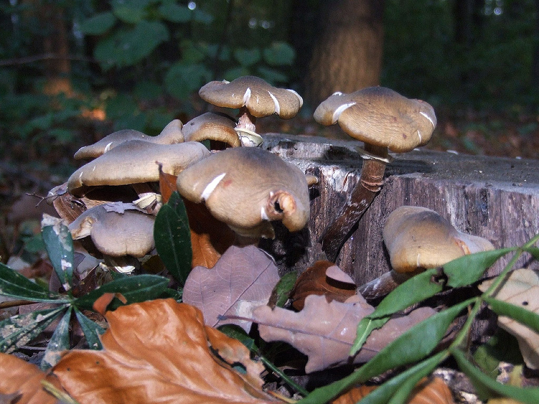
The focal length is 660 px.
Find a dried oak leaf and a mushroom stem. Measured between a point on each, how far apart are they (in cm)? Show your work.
Dried oak leaf: pixel (330, 330), depth ≈ 33.4 cm
Mushroom stem: pixel (356, 202), depth ≈ 41.8 cm
Difference in the image plane ≈ 6.9 cm
Depth difference = 41.8 − 33.4 = 8.4 cm
Straight-line distance = √(difference in the image plane² + depth difference²) = √(6.9² + 8.4²) = 10.9 cm
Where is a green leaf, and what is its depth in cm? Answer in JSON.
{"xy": [127, 290], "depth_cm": 33.9}
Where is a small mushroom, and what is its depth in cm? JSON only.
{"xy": [377, 137], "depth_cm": 35.7}
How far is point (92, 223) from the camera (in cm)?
38.5
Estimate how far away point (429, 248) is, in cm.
34.2
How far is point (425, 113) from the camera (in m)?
0.38
